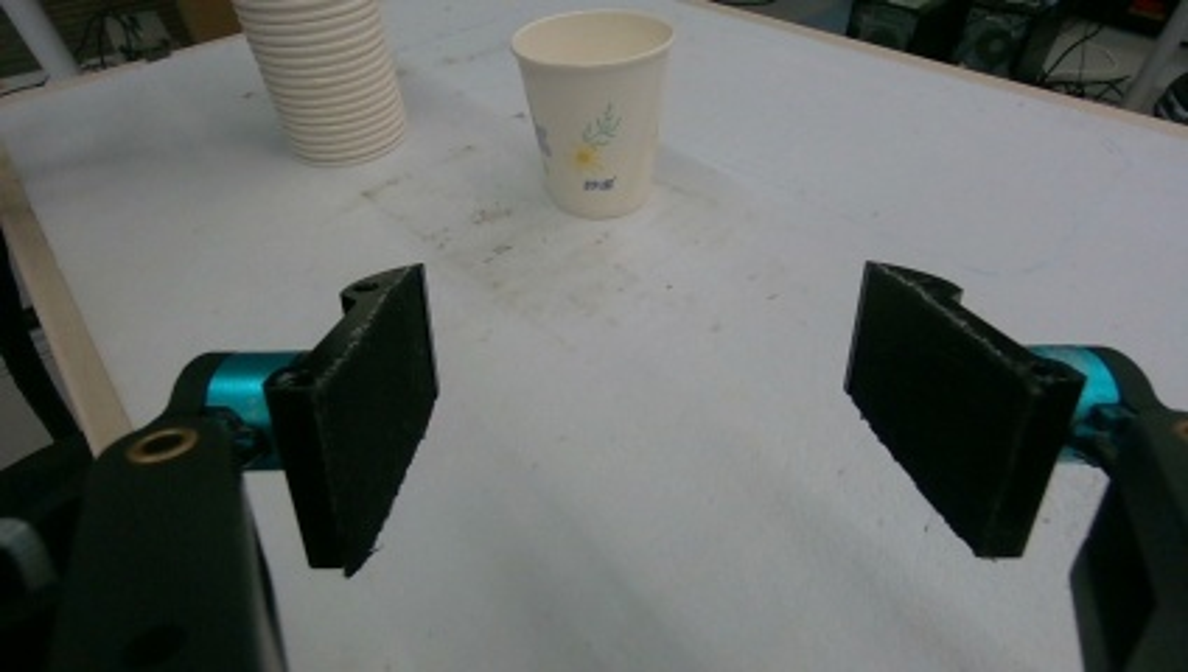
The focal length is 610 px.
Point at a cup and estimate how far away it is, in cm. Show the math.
Location: (601, 133)
Edge pixels: (530, 113), (659, 113)
Span in pixels = 659 − 530 = 129 px
Actual span ≈ 5.9 cm
Distance from the camera = focal length × actual span / span in pixels = 610 × 5.9 / 129 = 27.9 cm
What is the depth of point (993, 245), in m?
0.28
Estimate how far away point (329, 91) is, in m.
0.33
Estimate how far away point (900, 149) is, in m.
0.35
